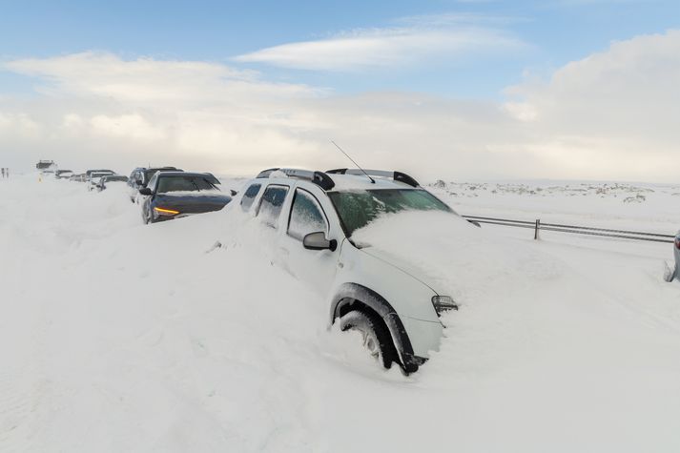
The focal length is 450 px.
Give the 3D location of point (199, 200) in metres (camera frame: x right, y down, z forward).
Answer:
(-3.65, -0.67, 11.77)

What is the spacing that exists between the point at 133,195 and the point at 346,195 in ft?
58.5

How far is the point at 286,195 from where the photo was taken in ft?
17.9

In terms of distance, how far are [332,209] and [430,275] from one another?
4.64ft

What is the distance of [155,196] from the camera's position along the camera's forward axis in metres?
11.9

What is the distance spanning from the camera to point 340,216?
454 centimetres

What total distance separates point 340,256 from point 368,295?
72cm

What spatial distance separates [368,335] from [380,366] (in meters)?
0.27

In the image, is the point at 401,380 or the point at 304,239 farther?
the point at 304,239

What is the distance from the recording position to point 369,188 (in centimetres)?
520

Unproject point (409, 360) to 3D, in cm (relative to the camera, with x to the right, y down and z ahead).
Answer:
(52, 100, 337)

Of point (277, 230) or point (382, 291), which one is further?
point (277, 230)

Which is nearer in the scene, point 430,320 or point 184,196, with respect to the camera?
point 430,320

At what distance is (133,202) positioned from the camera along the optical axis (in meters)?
20.2

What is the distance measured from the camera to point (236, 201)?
6.67m

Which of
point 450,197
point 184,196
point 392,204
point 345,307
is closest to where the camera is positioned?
point 345,307

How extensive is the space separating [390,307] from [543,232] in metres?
19.1

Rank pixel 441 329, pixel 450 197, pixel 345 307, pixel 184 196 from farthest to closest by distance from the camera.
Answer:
1. pixel 450 197
2. pixel 184 196
3. pixel 345 307
4. pixel 441 329

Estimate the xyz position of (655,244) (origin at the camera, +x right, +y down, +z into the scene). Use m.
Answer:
(11.51, 0.66, 16.48)

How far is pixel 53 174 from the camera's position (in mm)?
66312

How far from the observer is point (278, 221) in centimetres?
544

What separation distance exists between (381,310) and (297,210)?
6.60 ft

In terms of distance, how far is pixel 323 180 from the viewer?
16.3 feet
